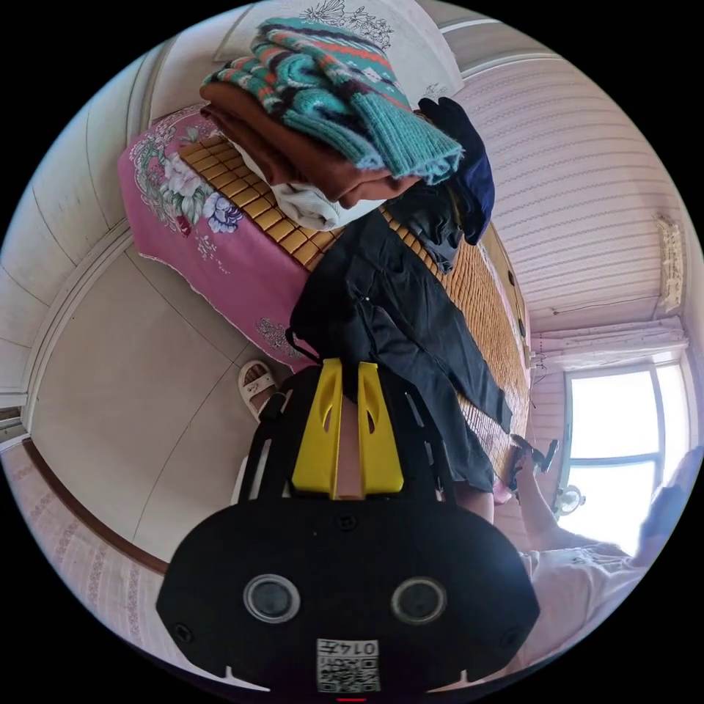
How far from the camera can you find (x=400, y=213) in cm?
37.7

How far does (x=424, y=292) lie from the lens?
40.3 cm

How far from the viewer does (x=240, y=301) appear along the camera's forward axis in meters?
0.343

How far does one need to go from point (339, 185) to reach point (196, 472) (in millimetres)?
875

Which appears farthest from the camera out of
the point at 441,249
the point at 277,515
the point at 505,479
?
the point at 505,479

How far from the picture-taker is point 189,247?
0.263m

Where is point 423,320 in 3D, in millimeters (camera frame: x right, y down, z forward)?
(138, -76, 395)

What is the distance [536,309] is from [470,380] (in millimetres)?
2428

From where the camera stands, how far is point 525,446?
91.8 cm

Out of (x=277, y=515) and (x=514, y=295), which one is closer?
(x=277, y=515)

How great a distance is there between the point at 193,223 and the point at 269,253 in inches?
5.56

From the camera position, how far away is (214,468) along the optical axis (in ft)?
1.909

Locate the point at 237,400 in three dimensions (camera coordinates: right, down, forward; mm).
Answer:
(-423, 151, 672)

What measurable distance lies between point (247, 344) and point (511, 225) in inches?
94.53

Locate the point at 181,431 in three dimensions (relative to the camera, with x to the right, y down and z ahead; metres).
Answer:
(-0.595, 0.249, 0.535)

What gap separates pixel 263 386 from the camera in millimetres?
664

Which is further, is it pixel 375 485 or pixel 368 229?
pixel 368 229

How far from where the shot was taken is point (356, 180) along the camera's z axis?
14.2cm

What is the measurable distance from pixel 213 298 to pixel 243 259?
0.693 feet

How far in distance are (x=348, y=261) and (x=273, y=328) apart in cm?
18.3

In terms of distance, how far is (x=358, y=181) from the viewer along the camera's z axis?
0.144 meters

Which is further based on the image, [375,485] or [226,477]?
[226,477]

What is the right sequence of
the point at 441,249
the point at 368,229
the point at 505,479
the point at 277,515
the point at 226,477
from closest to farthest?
the point at 277,515 < the point at 368,229 < the point at 441,249 < the point at 226,477 < the point at 505,479
